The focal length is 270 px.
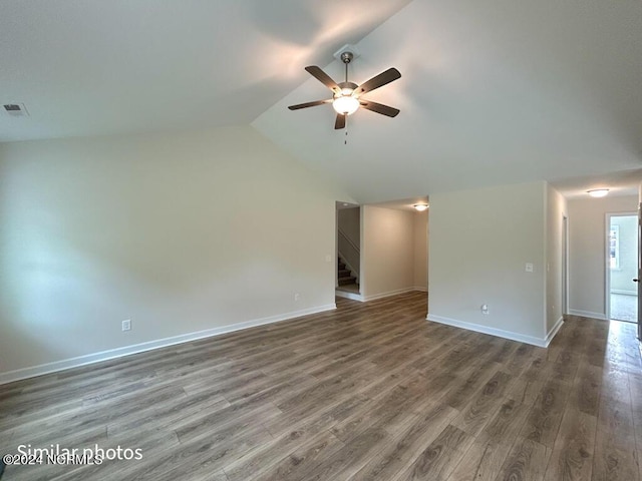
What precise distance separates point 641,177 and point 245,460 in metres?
5.68

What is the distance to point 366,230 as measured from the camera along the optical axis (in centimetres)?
657

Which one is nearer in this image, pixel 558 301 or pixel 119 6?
pixel 119 6

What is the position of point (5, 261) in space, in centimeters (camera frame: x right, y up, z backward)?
(-335, -22, -285)

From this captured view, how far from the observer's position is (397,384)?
2811 mm

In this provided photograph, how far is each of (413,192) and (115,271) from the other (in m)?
4.98

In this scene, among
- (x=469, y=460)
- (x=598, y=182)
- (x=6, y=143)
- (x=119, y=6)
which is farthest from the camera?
(x=598, y=182)

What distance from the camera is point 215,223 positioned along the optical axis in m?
4.27

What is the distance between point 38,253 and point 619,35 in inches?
220

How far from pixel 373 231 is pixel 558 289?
3661 millimetres

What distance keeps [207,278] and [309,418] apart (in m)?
2.70

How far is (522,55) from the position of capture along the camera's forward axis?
7.29ft

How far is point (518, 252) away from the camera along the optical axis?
409cm

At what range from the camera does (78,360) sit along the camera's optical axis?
323 cm

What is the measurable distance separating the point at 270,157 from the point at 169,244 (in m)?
2.24

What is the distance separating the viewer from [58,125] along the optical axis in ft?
8.91

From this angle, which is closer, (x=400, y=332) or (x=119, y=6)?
(x=119, y=6)

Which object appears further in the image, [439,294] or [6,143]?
[439,294]

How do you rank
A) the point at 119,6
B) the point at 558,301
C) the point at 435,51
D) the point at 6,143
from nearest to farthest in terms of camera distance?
the point at 119,6
the point at 435,51
the point at 6,143
the point at 558,301

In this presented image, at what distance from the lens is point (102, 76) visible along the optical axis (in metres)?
2.06

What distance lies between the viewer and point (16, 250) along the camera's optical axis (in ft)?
9.53

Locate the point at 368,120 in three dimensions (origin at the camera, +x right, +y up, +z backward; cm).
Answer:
(63, 159, -356)

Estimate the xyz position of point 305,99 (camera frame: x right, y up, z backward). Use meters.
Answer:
(-0.20, 1.79, -3.40)
